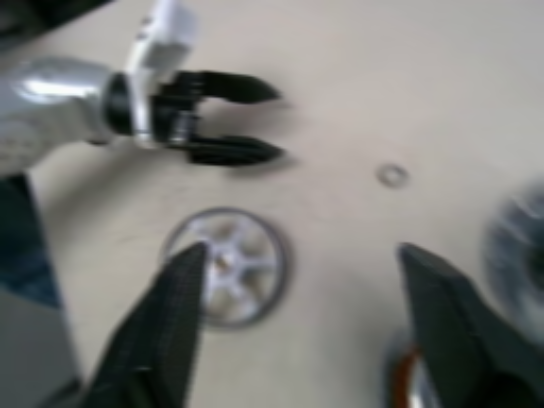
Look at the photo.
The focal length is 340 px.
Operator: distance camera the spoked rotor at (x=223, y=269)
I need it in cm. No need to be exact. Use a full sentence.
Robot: The range from the camera to the spoked rotor at (x=223, y=269) is 23 cm.
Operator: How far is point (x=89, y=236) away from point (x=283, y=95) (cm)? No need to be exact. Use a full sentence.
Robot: A straight line from point (x=89, y=236) to point (x=283, y=95) would be 21 cm long.
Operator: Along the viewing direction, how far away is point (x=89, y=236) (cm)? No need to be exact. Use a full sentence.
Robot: The z-distance from the camera to point (x=89, y=236) is 28 cm.
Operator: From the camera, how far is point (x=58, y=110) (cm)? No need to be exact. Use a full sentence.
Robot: The estimated depth of point (x=58, y=110) from the camera is 24 cm.
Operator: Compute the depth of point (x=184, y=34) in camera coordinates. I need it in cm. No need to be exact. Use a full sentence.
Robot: Measured from the camera, point (x=184, y=34) is 21 cm away.
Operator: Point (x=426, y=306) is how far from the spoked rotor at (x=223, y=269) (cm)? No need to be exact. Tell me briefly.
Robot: Straight-line distance, the spoked rotor at (x=223, y=269) to point (x=426, y=306): 16 cm.
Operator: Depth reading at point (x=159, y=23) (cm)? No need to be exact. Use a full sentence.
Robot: From where the picture was taken, point (x=159, y=23) is about 20 cm away.
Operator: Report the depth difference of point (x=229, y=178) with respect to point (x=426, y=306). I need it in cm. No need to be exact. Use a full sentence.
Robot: The depth gap between point (x=426, y=306) and the farther point (x=229, y=178) is 19 cm.
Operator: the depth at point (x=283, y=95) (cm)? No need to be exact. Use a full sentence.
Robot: Looking through the camera, point (x=283, y=95) is about 31 cm away.
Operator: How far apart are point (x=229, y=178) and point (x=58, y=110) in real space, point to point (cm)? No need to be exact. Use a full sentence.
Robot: The distance separating point (x=229, y=178) and point (x=58, y=110) is roughly 13 cm.
